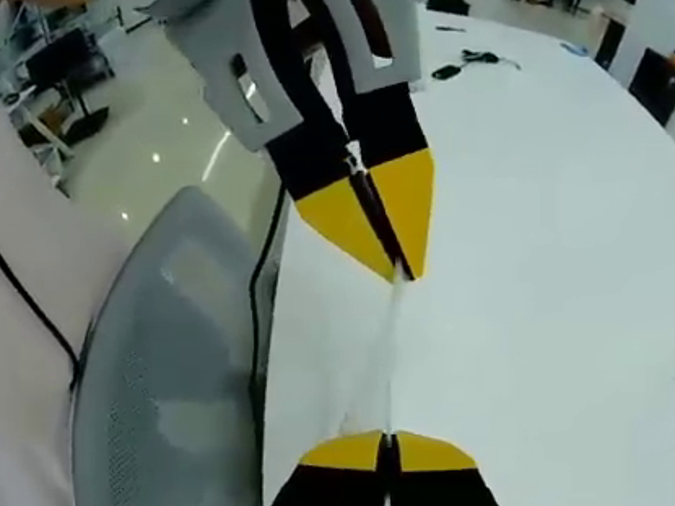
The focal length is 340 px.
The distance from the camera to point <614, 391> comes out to 30.5 cm.
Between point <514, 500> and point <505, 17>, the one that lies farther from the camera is point <505, 17>.
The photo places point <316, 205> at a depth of 11.7 cm.
